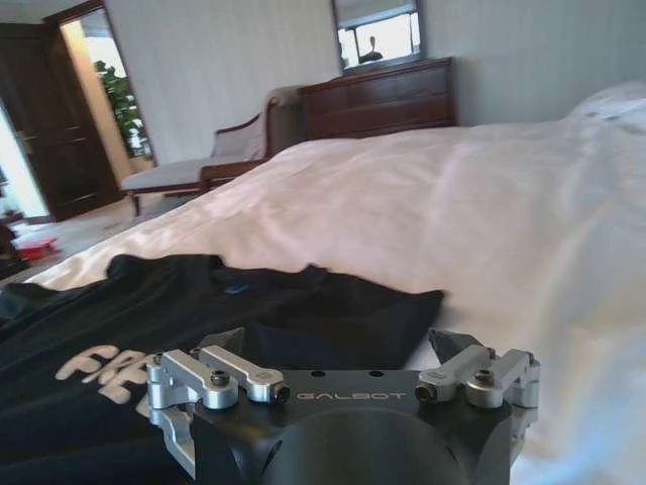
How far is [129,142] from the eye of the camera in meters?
5.056

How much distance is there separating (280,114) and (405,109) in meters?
0.953

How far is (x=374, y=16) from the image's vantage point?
305.0cm

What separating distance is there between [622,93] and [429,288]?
3.586 feet

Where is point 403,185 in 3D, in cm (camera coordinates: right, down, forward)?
(16.4, -11.7, 75.7)

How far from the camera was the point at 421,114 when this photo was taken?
2.795 meters

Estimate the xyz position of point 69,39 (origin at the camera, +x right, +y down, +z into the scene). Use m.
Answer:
(-2.710, -2.258, 4.267)

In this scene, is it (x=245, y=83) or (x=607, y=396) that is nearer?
(x=607, y=396)

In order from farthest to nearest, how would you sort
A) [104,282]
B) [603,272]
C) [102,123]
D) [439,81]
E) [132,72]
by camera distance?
[102,123] → [132,72] → [439,81] → [104,282] → [603,272]

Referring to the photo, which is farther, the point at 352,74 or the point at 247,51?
the point at 247,51

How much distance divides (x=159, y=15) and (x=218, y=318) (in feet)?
13.939

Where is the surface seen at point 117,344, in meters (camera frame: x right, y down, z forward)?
(-0.204, 0.099, 0.400)

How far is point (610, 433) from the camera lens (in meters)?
0.218

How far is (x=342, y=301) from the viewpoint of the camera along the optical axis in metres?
0.416

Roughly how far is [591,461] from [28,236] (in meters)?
4.698

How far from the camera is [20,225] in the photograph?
4.329 metres

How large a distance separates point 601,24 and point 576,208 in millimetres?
2977

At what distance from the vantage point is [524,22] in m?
2.755

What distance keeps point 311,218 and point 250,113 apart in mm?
3403

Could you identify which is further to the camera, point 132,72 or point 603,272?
point 132,72

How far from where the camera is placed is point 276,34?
133.99 inches

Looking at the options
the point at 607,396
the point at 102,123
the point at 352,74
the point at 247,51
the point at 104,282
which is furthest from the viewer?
the point at 102,123

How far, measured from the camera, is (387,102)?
284.8 centimetres
